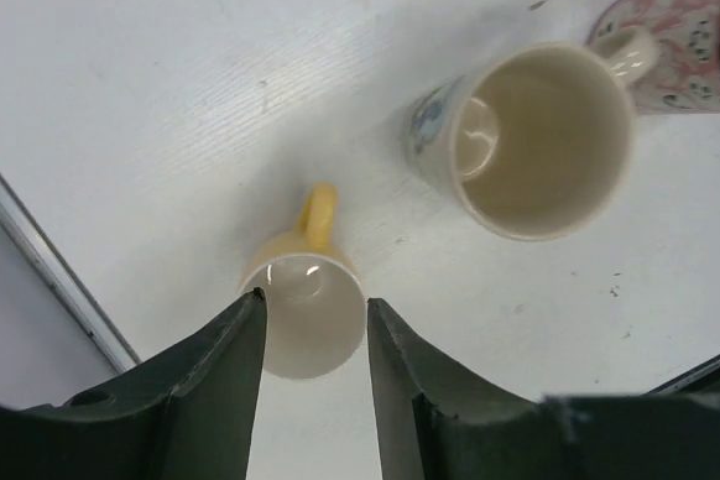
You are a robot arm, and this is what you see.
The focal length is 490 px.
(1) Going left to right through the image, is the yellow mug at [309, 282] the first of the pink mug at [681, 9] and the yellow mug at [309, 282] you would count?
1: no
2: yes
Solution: 2
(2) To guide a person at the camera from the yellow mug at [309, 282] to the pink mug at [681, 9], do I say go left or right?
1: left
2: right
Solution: 2
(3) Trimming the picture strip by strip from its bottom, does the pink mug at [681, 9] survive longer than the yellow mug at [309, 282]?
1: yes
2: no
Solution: 1
